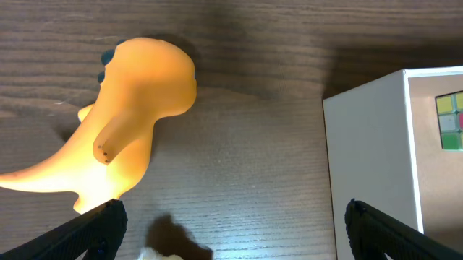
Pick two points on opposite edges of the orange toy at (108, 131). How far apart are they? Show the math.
Actual span ≈ 13.0 cm
Edge pixels: (58, 191), (179, 49)
Apparent span = √((179 - 58)² + (191 - 49)²) = 187 px
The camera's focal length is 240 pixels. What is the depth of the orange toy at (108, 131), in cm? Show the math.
Distance = focal length × actual span / apparent span = 240 × 13.0 / 187 = 16.7 cm
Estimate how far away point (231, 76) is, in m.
0.23
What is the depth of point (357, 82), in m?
0.24
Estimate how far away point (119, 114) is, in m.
0.15
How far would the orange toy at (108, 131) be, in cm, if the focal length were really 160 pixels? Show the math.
Distance = focal length × actual span / apparent span = 160 × 13.0 / 187 = 11.1 cm
